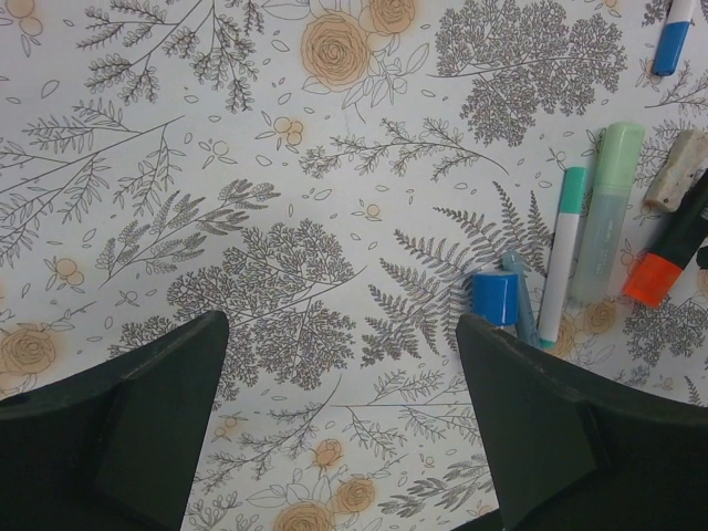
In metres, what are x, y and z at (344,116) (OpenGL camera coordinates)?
(0.000, 0.088, -0.251)

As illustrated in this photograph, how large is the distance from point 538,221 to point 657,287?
0.324 ft

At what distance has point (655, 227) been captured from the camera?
1.007 feet

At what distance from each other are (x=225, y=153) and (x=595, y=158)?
23.9cm

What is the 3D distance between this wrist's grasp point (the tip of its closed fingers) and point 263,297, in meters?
0.120

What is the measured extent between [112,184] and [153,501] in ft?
0.618

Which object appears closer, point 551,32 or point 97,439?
point 97,439

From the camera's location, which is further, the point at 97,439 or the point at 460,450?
the point at 460,450

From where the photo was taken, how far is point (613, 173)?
274 mm

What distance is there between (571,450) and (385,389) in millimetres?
216

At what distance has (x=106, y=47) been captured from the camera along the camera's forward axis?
22.1 centimetres

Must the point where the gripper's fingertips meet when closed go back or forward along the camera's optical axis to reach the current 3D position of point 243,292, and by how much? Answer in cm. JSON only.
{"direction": "forward", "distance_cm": 10.7}

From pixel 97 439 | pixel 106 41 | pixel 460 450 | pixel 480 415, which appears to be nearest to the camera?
pixel 97 439

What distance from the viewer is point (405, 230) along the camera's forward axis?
27.0 cm

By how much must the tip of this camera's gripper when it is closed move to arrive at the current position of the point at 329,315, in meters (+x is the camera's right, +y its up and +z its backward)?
(-0.009, -0.011, -0.121)

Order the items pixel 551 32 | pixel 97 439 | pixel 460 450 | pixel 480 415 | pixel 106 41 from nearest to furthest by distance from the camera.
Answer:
pixel 97 439
pixel 480 415
pixel 106 41
pixel 551 32
pixel 460 450

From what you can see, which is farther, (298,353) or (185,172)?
(298,353)

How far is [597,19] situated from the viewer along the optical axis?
10.68 inches

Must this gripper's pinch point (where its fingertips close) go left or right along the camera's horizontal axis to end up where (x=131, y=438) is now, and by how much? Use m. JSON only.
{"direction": "left", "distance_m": 0.041}

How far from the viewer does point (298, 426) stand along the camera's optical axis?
27.9 centimetres

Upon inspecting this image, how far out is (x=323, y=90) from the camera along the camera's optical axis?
246 millimetres

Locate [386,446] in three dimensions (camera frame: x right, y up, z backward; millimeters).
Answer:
(28, -120, -294)

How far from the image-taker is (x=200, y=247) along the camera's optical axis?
247mm

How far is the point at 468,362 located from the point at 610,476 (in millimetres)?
73

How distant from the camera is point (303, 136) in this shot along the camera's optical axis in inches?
9.77

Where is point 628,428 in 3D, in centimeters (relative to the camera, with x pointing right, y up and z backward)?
(4.0, -2.2, -6.0)

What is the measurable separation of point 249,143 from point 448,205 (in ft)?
0.414
